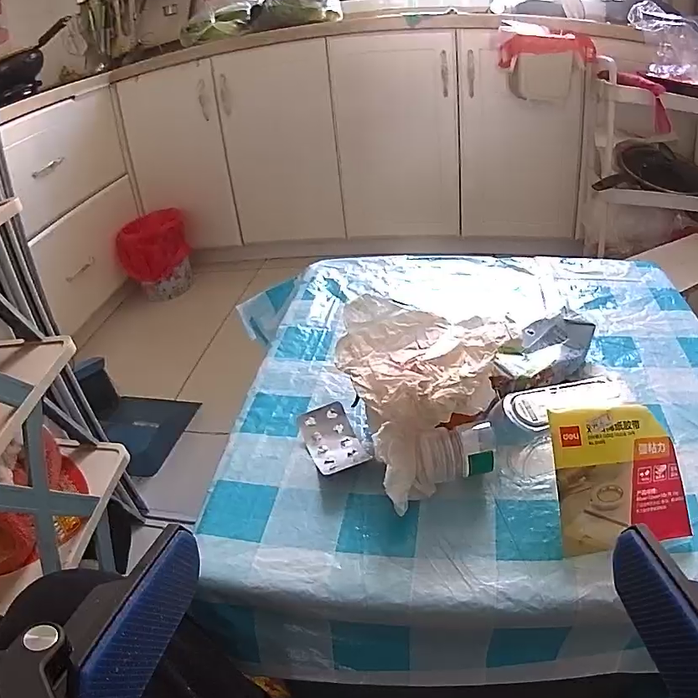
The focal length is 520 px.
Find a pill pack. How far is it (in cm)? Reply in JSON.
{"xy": [333, 440], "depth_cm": 44.1}
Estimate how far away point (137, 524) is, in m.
0.67
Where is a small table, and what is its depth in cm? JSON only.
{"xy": [323, 553], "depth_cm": 34.8}
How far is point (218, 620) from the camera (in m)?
0.34
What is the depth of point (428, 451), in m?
0.37
